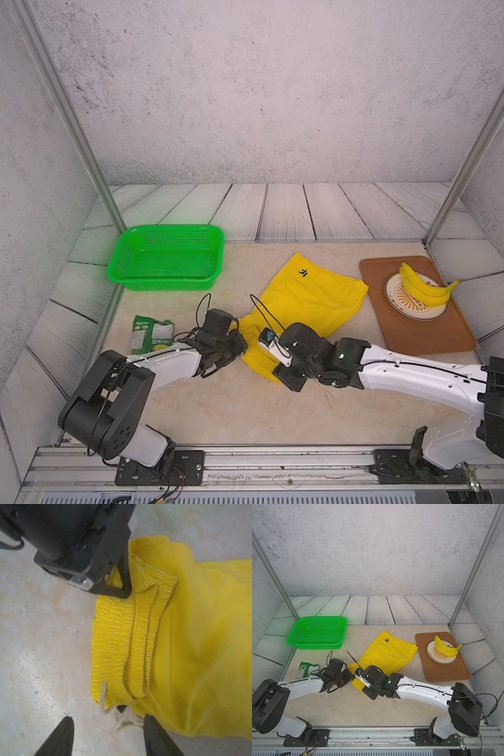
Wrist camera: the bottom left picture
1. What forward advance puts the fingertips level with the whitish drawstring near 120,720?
6.3cm
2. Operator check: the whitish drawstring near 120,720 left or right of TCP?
right
